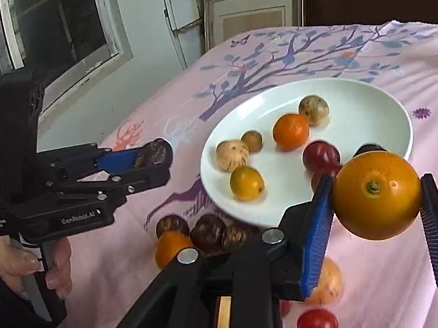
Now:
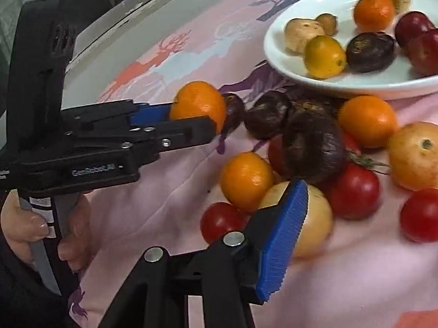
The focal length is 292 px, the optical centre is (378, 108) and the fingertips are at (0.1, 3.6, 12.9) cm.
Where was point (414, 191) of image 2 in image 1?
[308, 307]
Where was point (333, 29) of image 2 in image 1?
[258, 145]
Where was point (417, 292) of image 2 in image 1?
out of view
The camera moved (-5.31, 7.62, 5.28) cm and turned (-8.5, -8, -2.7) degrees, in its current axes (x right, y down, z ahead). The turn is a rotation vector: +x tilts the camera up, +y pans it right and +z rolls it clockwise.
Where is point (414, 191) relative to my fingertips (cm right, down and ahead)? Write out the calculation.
Same point in image 1: (308, 307)
Lens distortion: too large to triangulate
Estimated depth ~ 16.0 cm
Right of the camera ~ 2.1 cm
Down from the camera ~ 4.7 cm
Offset = (right, down, depth) - fingertips = (2.1, 4.7, 16.0) - (0.1, 3.6, 12.9) = (2.0, 1.1, 3.1) cm
Between the fingers? no
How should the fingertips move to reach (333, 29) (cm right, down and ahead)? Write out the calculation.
Same point in image 1: (258, 145)
Lens distortion: too large to triangulate
Estimated depth ~ 31.1 cm
Right of the camera ~ -4.9 cm
Down from the camera ~ -8.7 cm
Offset = (right, down, depth) - fingertips = (-4.9, -8.7, 31.1) - (0.1, 3.6, 12.9) = (-5.0, -12.3, 18.2) cm
Between the fingers? no
